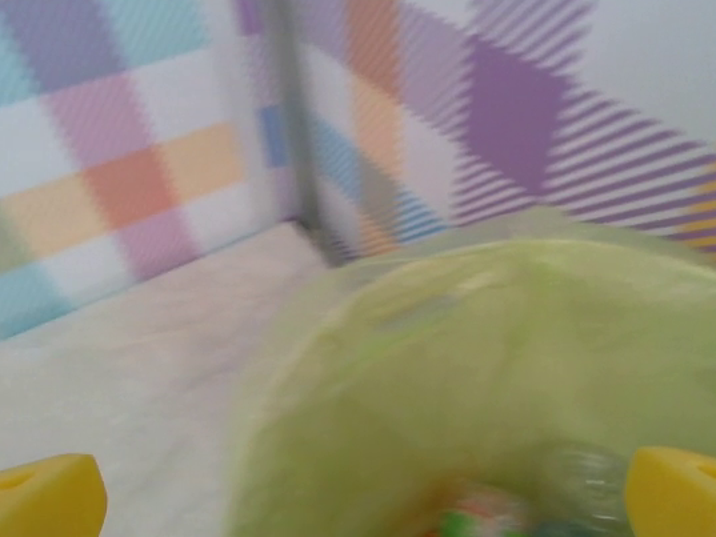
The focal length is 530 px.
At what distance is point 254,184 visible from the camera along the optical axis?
2.302 feet

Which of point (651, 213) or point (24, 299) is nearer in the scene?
point (651, 213)

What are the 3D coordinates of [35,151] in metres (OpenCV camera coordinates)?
(-0.332, -0.120, 0.534)

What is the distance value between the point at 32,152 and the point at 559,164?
50.7cm

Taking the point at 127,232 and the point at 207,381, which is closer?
the point at 207,381

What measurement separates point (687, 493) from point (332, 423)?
0.190 meters

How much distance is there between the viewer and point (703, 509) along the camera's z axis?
73 mm

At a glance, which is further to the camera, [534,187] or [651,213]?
[534,187]

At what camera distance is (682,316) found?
24.7 centimetres

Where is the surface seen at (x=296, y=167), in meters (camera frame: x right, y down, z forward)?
(-0.080, -0.132, 0.689)

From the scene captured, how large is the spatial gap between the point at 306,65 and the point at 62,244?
350 mm

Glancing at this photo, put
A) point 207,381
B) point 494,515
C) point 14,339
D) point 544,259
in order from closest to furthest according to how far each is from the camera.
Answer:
1. point 544,259
2. point 494,515
3. point 207,381
4. point 14,339

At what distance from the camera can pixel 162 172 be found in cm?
62.2

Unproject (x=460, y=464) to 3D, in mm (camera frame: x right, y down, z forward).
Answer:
(74, 142, 375)

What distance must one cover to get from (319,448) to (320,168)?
50.1 centimetres

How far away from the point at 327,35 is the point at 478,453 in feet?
1.356

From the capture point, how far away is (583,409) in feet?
1.050

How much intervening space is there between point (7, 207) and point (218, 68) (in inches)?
10.64

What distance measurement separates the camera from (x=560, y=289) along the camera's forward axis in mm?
270

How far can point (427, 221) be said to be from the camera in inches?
19.87

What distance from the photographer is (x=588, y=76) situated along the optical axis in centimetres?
28.4

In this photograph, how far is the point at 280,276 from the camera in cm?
67.0

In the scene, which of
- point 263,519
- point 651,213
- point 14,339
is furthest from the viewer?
point 14,339
